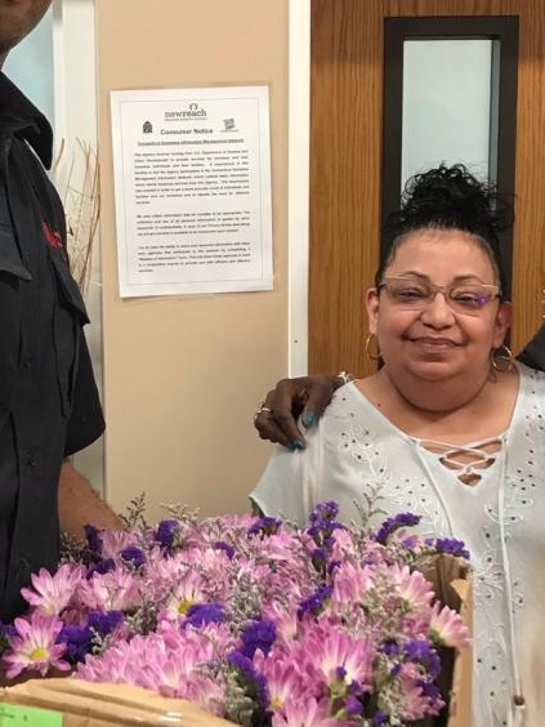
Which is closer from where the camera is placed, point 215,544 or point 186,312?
point 215,544

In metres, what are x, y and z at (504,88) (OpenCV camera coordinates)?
(0.45, -0.53, 2.31)

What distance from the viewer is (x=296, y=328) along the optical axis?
1.91 m

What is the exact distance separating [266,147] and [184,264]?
226 mm

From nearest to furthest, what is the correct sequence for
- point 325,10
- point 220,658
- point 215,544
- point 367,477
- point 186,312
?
point 220,658, point 215,544, point 367,477, point 186,312, point 325,10

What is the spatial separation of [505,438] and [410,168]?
908mm

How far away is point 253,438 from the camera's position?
191 centimetres

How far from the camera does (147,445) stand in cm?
188

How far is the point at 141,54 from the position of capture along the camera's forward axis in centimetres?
185

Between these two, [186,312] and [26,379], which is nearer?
[26,379]

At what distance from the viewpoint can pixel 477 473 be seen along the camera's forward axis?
1.54 m

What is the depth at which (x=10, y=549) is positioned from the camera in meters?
1.09

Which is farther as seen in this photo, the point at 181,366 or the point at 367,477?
the point at 181,366

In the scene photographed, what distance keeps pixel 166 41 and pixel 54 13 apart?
15.2 inches

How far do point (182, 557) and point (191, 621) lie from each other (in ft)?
0.59

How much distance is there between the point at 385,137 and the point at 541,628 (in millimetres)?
1139

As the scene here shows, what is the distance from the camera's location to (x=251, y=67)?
73.2 inches

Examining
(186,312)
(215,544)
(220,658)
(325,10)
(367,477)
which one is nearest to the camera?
(220,658)

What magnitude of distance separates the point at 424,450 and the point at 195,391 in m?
0.48

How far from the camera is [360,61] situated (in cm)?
231

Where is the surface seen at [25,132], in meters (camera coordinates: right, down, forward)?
(-0.28, -0.26, 1.32)

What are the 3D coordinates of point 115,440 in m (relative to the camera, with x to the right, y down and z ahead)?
(-0.26, 0.13, 1.87)

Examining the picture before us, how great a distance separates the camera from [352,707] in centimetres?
78
